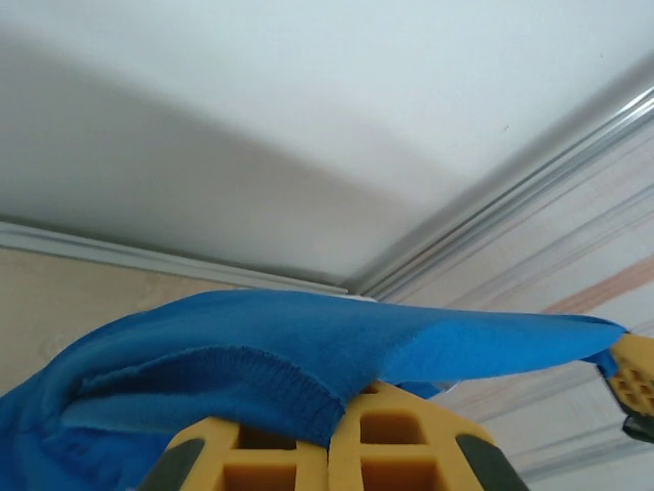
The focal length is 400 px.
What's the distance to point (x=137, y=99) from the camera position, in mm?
Approximately 535 millimeters.

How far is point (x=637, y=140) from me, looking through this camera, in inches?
Approximately 27.9 inches.

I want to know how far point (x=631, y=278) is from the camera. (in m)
Approximately 0.673 meters.

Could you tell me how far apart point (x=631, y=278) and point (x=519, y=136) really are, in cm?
Approximately 33.3 centimeters.

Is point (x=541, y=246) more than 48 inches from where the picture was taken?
No.

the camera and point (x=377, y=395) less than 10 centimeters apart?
Yes.

